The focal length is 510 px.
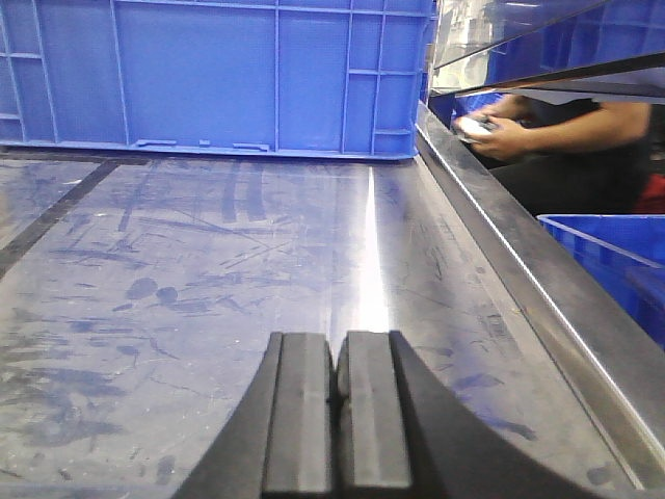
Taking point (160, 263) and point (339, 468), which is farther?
point (160, 263)

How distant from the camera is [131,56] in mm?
448

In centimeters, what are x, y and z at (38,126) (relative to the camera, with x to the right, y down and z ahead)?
(-26.8, -9.9, 47.0)

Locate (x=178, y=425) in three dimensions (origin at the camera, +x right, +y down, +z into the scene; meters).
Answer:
(-0.057, 0.070, 0.190)

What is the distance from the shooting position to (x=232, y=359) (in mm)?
227

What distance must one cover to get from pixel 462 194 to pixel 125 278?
0.868 ft

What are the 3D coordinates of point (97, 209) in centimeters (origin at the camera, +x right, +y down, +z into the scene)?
(-16.8, -1.8, 36.7)

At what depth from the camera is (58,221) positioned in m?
0.345

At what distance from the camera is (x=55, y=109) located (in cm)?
46.5

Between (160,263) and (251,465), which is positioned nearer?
(251,465)

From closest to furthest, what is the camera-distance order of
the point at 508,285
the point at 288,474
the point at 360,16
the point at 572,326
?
the point at 288,474
the point at 572,326
the point at 508,285
the point at 360,16

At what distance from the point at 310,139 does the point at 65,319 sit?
0.965ft

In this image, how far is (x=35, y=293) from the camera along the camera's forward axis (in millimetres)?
264

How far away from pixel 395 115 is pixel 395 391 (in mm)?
427

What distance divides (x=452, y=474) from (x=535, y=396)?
0.169 m

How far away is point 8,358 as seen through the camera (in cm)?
21.8

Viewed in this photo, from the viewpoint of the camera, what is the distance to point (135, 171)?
0.441 metres

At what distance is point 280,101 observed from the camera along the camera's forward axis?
472mm

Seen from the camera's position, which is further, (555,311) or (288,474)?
(555,311)

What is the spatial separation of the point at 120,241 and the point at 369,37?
27.8 centimetres

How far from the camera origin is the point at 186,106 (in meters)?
0.469

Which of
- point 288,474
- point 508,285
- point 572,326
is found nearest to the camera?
point 288,474

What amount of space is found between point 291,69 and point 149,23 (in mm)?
125
